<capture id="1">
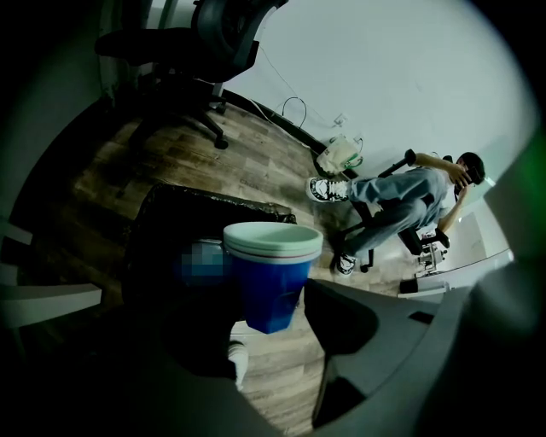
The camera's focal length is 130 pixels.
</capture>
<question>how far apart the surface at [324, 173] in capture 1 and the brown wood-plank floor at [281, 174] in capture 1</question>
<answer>17.0 inches.</answer>
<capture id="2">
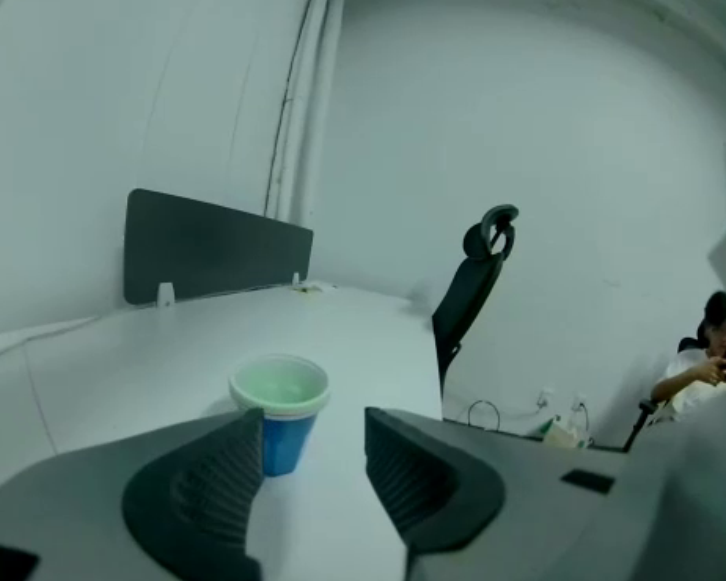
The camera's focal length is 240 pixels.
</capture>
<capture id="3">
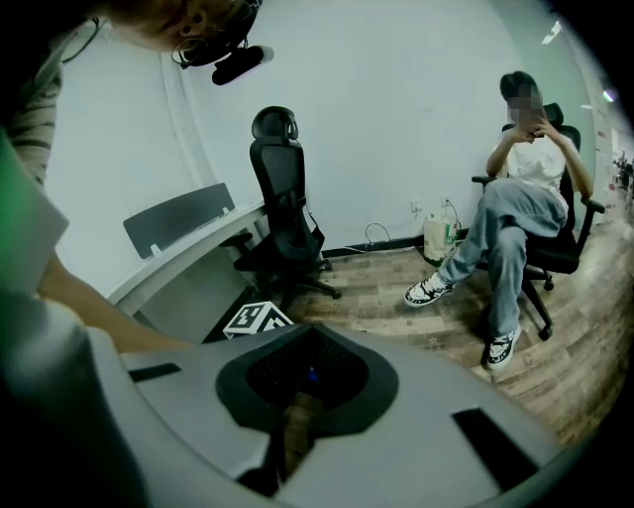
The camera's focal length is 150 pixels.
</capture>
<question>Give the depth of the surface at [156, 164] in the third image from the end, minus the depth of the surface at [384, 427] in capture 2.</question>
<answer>12.9 inches.</answer>
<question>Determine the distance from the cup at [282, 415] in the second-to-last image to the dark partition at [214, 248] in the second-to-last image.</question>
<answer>22.3 inches.</answer>
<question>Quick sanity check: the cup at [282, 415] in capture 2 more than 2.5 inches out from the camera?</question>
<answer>Yes.</answer>
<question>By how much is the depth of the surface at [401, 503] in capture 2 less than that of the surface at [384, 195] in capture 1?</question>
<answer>14.5 inches.</answer>
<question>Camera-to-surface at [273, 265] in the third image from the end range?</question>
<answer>2.6 inches.</answer>
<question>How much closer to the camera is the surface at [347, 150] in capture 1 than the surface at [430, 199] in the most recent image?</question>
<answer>7.3 inches.</answer>
